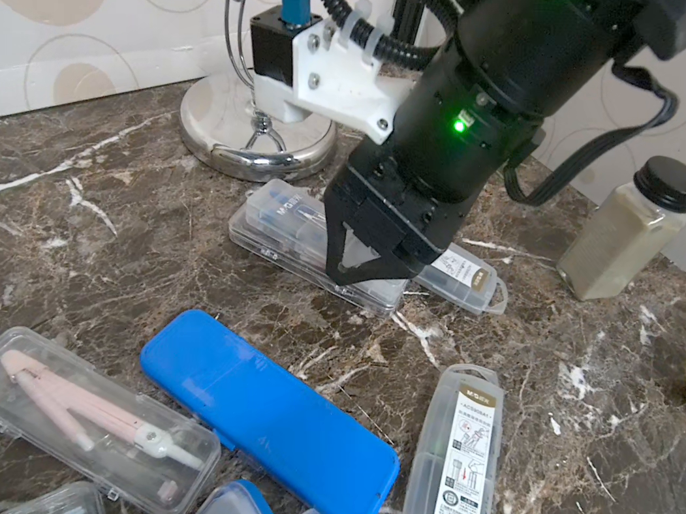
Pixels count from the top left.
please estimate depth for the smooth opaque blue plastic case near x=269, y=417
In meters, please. approximately 0.244 m
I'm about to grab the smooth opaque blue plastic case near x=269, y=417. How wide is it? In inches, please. approximately 1.9 in
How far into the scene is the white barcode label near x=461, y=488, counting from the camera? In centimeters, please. approximately 23.8 cm
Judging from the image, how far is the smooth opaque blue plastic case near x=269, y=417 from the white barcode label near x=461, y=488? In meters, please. approximately 0.111 m
